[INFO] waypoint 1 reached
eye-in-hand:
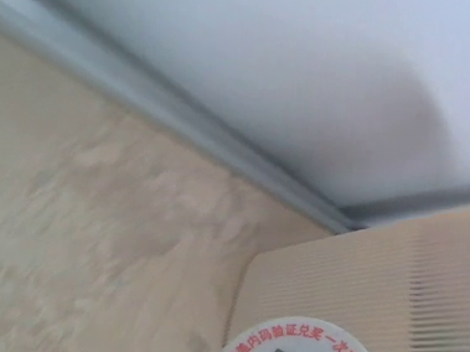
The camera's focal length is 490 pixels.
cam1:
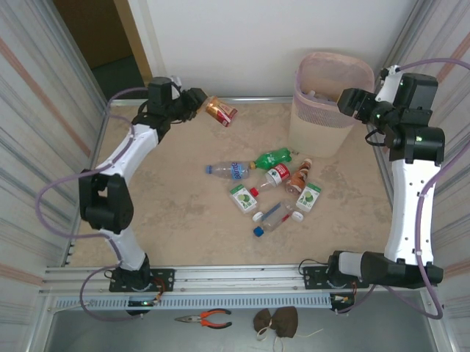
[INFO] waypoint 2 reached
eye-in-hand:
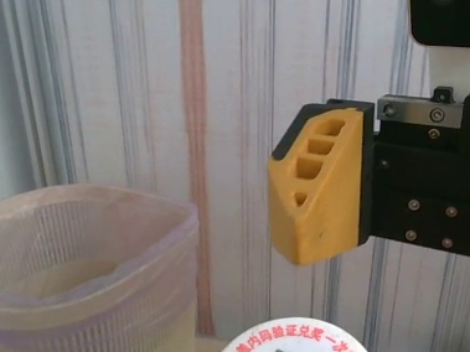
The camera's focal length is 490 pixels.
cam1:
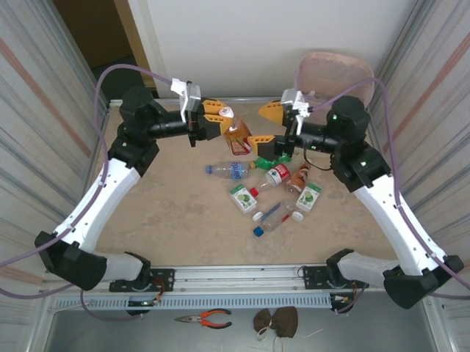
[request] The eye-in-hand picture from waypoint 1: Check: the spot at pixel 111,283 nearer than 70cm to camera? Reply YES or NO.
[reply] YES.
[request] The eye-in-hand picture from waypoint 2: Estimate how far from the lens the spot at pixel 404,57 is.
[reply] Roughly 65.6cm.
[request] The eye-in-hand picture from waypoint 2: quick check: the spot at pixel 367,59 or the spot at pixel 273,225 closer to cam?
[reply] The spot at pixel 273,225.
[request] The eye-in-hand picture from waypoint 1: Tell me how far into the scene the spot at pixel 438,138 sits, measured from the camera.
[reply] Roughly 63.6cm.
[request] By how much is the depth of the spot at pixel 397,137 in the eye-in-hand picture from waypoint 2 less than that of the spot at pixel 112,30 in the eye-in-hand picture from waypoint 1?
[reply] 30.2cm.
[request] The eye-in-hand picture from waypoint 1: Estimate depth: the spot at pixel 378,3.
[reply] Roughly 43.7cm.
